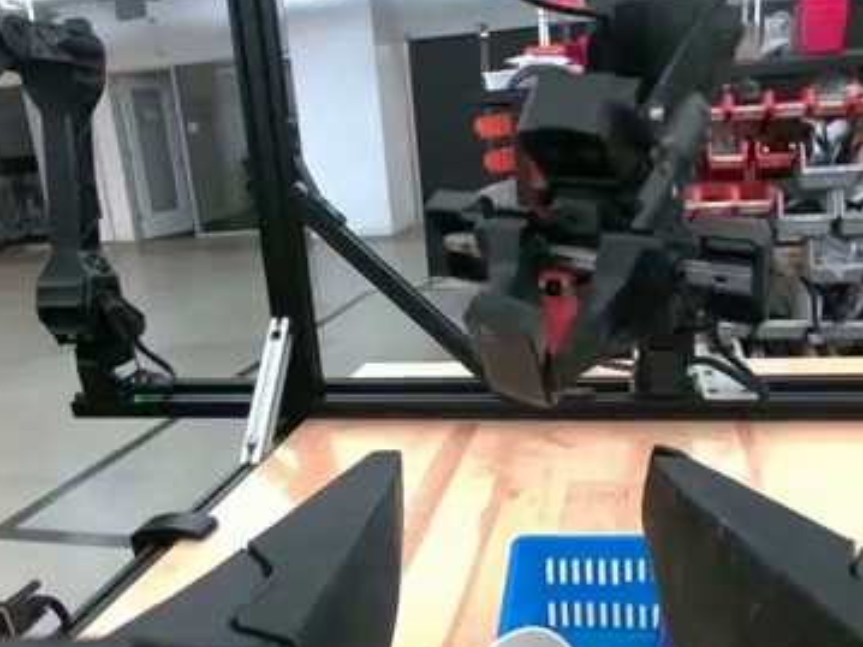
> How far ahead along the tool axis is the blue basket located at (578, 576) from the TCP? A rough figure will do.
Around 0.25 m forward.
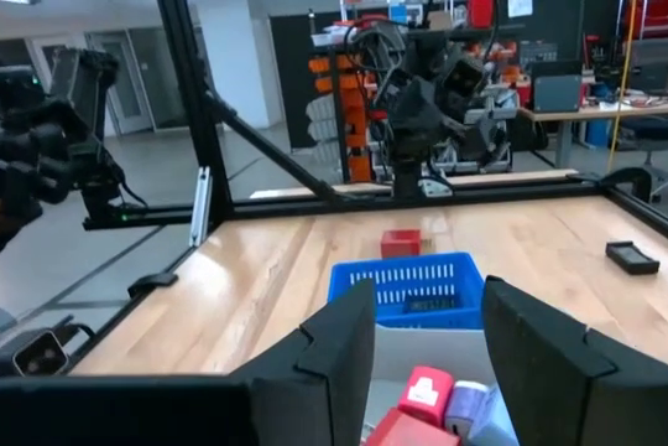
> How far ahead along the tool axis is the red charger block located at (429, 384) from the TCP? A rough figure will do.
Around 0.14 m forward.
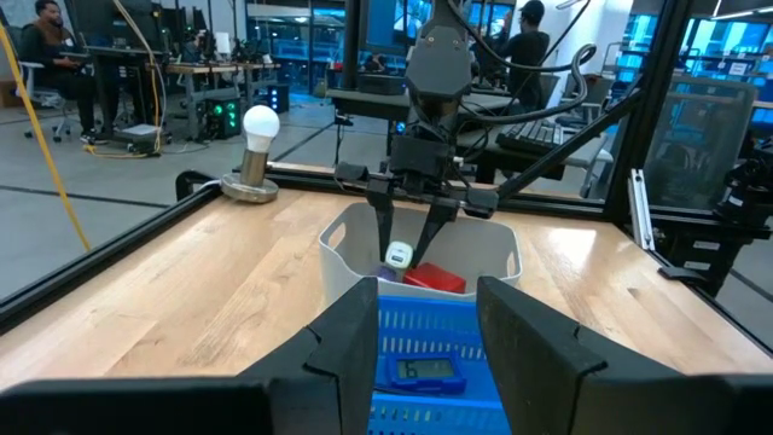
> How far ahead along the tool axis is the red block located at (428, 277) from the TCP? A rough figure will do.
Around 0.29 m forward.
